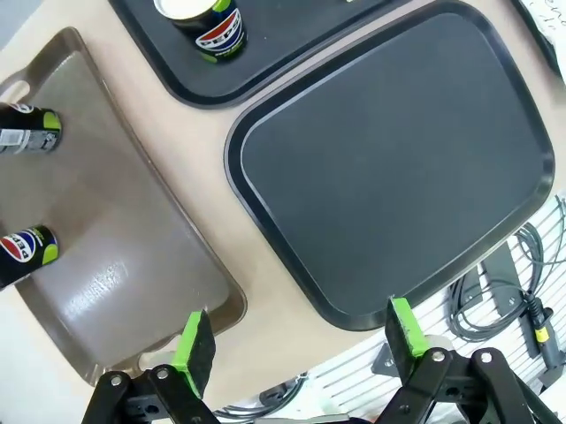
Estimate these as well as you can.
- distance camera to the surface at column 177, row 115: 31cm
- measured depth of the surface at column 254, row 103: 30cm
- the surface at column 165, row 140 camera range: 31cm
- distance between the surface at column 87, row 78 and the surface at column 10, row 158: 16cm
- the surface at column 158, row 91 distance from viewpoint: 30cm
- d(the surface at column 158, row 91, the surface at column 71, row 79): 12cm
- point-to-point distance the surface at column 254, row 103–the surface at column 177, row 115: 8cm
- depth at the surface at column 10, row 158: 31cm
